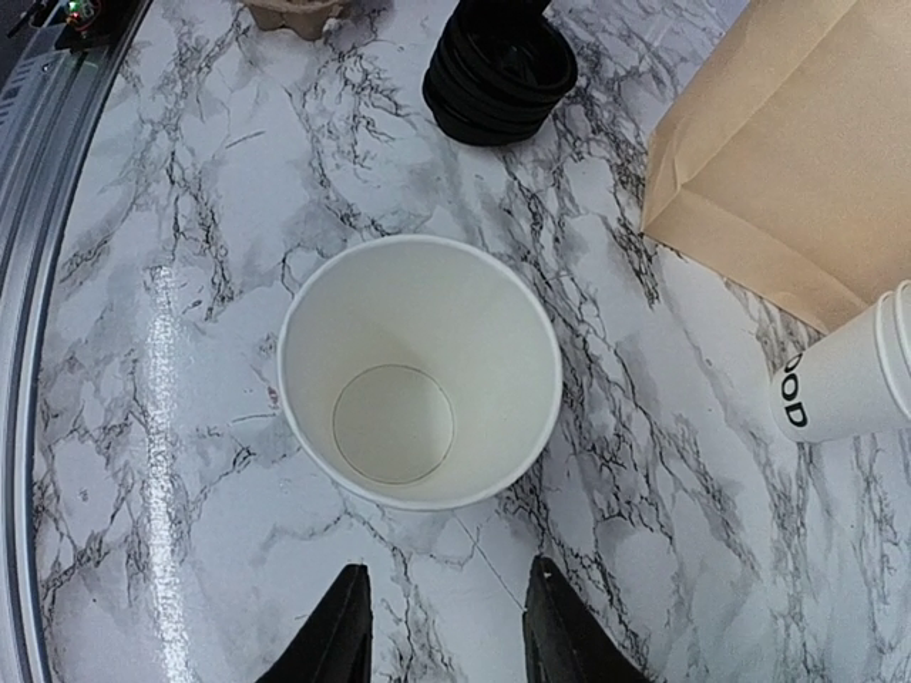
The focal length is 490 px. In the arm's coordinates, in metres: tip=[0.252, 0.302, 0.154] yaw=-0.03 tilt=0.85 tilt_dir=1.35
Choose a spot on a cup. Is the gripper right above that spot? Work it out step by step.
Cup: at (422, 373)
Going straight down, the gripper lands at: (386, 551)
Offset right in the picture ~ 0.017 m
Offset up in the picture ~ 0.091 m
Picture right, in the arm's axes = (cos(yaw), sin(yaw)) = (cos(-0.03), sin(-0.03)) = (1.000, -0.030)
Picture up, in the arm's axes = (-sin(yaw), cos(yaw)) = (0.030, 1.000)
Move = offset right * picture right + offset up * picture up = 0.017 * (1.000, -0.030) + 0.091 * (0.030, 1.000) = (0.020, 0.090) m
Target = tip + move = (0.252, 0.302) + (0.020, 0.090) = (0.272, 0.392) m
Distance to move = sqrt(0.020**2 + 0.090**2) = 0.092 m
Lined up (within 0.02 m)? 0.092 >= 0.02, so no
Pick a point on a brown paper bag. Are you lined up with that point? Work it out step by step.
Brown paper bag: at (779, 162)
Going straight down, the gripper lands at: (386, 551)
Offset right in the picture ~ 0.204 m
Offset up in the picture ~ 0.188 m
Picture right, in the arm's axes = (cos(yaw), sin(yaw)) = (cos(-0.03), sin(-0.03)) = (1.000, -0.030)
Picture up, in the arm's axes = (-sin(yaw), cos(yaw)) = (0.030, 1.000)
Move = offset right * picture right + offset up * picture up = 0.204 * (1.000, -0.030) + 0.188 * (0.030, 1.000) = (0.210, 0.182) m
Target = tip + move = (0.252, 0.302) + (0.210, 0.182) = (0.462, 0.484) m
Distance to move = sqrt(0.210**2 + 0.182**2) = 0.278 m
Lined up (within 0.02 m)? 0.278 >= 0.02, so no
